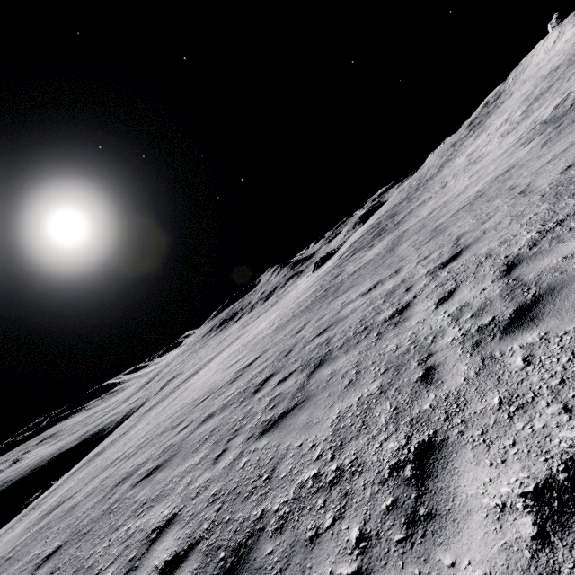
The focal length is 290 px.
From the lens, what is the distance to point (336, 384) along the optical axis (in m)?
5.19

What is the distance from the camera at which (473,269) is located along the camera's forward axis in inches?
230

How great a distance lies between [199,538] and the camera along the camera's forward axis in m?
3.64

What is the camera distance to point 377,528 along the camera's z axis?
2.37 m

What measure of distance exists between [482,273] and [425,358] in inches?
98.0

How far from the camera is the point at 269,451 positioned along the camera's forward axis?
452 cm

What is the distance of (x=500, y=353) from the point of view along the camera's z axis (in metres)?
3.26

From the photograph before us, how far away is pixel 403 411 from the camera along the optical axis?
3.44m

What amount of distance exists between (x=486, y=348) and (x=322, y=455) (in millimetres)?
2415

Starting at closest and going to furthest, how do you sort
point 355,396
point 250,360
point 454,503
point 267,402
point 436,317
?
point 454,503 → point 355,396 → point 436,317 → point 267,402 → point 250,360

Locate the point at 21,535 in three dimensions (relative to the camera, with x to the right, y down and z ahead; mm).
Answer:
(-9657, 8973, 10422)

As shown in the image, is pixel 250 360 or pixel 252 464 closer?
pixel 252 464

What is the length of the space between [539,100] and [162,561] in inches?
1541

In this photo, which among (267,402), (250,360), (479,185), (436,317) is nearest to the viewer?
(436,317)

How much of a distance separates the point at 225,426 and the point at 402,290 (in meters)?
5.67

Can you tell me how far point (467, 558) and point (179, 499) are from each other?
4692 millimetres

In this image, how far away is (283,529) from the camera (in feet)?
9.70

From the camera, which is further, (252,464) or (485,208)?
(485,208)

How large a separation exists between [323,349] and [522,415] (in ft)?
16.6

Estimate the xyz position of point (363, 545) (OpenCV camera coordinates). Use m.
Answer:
(0.61, 2.08, 2.31)

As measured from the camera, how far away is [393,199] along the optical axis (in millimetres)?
59000

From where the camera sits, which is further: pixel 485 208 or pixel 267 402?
pixel 485 208

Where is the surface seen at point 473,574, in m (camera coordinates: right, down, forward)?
(1.13, 1.75, 1.75)
